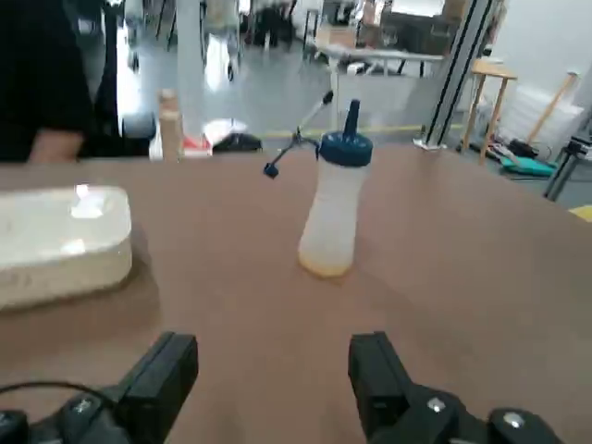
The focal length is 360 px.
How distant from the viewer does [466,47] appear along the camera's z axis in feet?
2.416

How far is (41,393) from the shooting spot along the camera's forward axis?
0.273m

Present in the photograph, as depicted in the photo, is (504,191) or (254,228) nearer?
(254,228)

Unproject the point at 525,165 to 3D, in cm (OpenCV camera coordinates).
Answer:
(180.9, -48.4, 282.9)

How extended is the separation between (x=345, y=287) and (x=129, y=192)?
34.5 centimetres

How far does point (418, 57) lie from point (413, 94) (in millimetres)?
387

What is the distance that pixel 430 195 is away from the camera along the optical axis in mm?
636

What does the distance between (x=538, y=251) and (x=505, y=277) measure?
0.110m

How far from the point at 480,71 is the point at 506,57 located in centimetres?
142.8

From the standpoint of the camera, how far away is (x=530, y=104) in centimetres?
308.7

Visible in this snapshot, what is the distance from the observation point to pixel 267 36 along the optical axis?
5.514 meters

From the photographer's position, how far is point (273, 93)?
402.7 cm

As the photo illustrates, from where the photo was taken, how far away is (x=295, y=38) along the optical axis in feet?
18.324

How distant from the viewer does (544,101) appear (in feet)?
9.813

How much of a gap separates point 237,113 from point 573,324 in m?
3.261

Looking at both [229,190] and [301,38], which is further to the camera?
[301,38]

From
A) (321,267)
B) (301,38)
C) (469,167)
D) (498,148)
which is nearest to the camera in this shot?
(321,267)

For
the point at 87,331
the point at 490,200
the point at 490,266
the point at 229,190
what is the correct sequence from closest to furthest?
the point at 87,331
the point at 490,266
the point at 229,190
the point at 490,200

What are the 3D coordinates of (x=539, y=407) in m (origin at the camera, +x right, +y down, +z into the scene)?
(0.211, 0.159, 0.311)

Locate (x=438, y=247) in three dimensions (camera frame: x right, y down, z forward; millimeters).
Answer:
(196, 30, 500)

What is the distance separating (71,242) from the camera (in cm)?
33.4

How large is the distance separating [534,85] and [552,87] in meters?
0.163

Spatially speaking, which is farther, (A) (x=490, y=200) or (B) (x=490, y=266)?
(A) (x=490, y=200)
